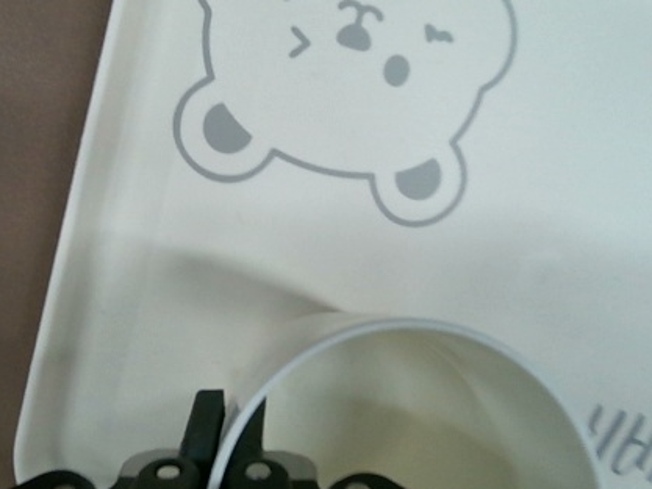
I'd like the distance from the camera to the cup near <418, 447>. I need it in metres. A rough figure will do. approximately 0.19 m
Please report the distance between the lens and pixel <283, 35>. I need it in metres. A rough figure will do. approximately 0.18 m
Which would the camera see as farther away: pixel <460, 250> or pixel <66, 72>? pixel <460, 250>
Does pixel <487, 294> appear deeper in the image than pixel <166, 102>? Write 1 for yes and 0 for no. 1
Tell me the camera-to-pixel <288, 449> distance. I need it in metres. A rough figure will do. approximately 0.19 m
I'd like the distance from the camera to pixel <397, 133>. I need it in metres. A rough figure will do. approximately 0.19 m
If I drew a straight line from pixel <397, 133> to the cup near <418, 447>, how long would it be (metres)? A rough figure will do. approximately 0.10 m
